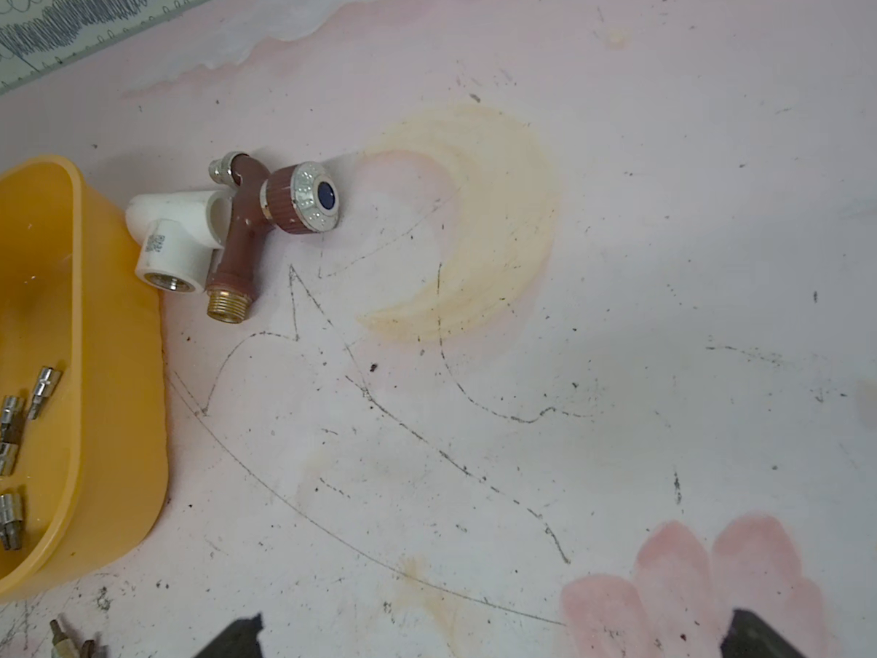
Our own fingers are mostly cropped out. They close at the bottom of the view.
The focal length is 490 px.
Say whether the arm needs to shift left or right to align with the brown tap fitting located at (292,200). left
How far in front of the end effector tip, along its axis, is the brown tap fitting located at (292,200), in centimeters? 22.6 cm
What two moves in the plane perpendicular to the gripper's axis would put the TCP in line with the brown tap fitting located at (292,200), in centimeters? left 11.4 cm and up 4.0 cm
